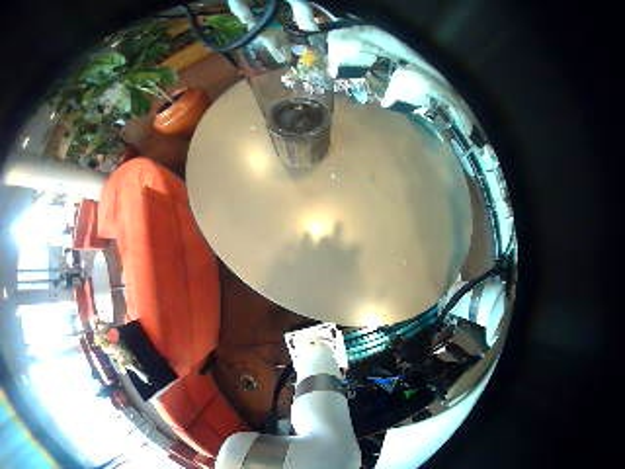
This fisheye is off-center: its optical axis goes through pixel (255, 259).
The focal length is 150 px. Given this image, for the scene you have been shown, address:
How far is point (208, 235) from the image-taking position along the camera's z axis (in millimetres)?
329

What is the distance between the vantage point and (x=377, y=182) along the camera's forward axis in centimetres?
21.4

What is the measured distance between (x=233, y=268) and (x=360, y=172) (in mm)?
334

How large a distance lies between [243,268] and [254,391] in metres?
1.359

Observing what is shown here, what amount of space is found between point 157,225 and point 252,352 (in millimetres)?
1083

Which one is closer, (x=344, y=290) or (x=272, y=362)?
(x=344, y=290)

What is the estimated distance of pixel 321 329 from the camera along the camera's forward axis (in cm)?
31.0

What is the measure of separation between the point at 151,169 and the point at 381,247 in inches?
53.82

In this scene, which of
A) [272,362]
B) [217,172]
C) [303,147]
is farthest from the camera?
[272,362]

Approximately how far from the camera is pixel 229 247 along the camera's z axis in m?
0.312

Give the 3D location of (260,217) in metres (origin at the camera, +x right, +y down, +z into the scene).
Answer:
(0.012, -0.086, 0.291)

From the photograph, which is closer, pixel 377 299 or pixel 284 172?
pixel 377 299

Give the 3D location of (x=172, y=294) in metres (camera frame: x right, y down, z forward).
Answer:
(-0.422, 0.176, 0.683)

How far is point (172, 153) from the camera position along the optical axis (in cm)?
128.7

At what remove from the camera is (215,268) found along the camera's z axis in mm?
1044

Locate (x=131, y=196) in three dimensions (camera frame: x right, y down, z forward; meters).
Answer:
(-0.722, -0.374, 0.651)

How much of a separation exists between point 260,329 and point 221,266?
1.794ft

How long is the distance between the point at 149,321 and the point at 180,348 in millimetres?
236

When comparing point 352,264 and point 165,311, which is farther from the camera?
point 165,311

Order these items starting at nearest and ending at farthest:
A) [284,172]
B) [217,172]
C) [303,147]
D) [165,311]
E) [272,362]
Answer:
[303,147] → [284,172] → [217,172] → [165,311] → [272,362]

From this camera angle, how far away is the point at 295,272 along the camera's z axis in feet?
0.883

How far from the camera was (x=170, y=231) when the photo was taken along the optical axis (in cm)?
73.7

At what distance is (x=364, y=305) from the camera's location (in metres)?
0.228
